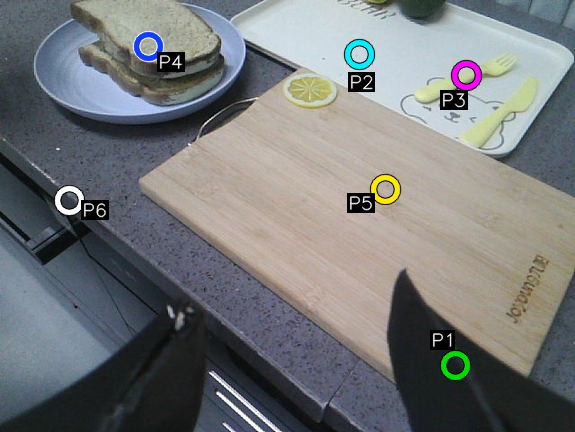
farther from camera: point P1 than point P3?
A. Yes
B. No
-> B. No
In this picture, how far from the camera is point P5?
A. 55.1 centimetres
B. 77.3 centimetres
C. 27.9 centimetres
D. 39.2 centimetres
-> D. 39.2 centimetres
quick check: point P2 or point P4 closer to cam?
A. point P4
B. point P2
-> A. point P4
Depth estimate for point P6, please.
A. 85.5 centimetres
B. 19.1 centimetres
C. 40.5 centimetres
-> C. 40.5 centimetres
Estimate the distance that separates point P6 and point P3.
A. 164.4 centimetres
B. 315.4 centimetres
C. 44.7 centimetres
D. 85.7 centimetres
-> C. 44.7 centimetres
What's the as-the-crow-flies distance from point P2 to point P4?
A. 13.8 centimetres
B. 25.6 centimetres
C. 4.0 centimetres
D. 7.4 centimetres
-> B. 25.6 centimetres
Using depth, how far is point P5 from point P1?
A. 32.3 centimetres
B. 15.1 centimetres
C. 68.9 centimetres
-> A. 32.3 centimetres
